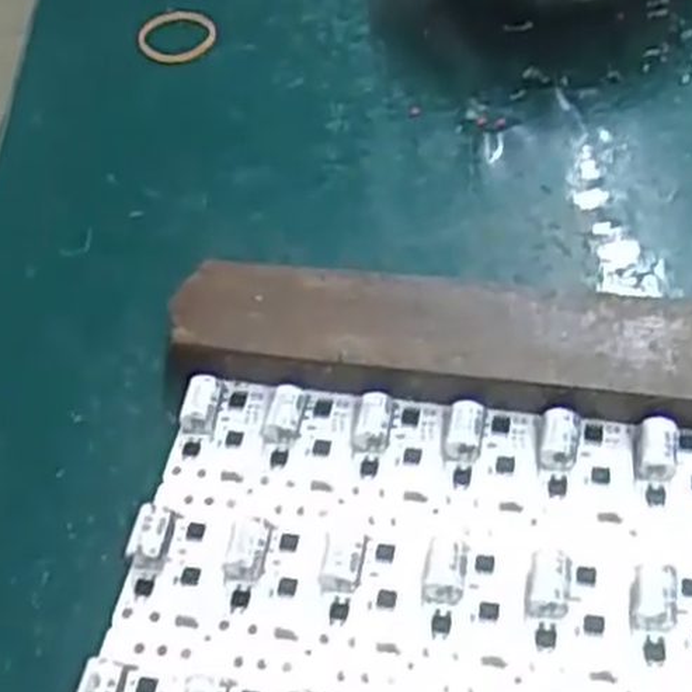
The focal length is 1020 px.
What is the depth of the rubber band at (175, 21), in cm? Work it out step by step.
Endpoints: (136, 37), (217, 37)
Physical size: about 3.2 cm
Apparent size = 217 - 136 = 81 px
Depth = focal length * physical size / apparent size = 1020 * 3.2 / 81 = 40.3 cm
